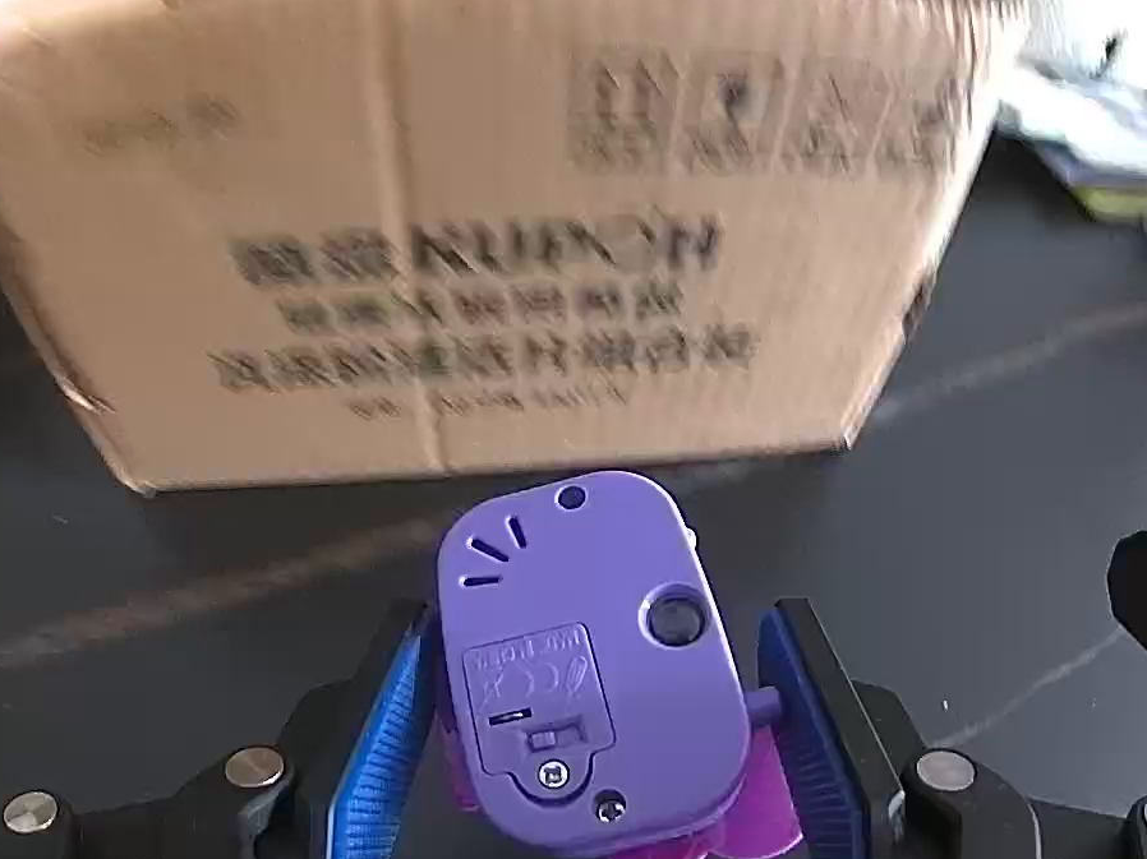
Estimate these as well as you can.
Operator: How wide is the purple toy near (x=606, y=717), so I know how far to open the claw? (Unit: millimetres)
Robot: 38mm
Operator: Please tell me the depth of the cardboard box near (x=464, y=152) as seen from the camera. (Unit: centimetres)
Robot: 14.5cm
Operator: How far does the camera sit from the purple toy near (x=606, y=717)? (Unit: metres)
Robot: 0.097m
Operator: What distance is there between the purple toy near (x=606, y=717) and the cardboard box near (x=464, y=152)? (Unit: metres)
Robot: 0.105m
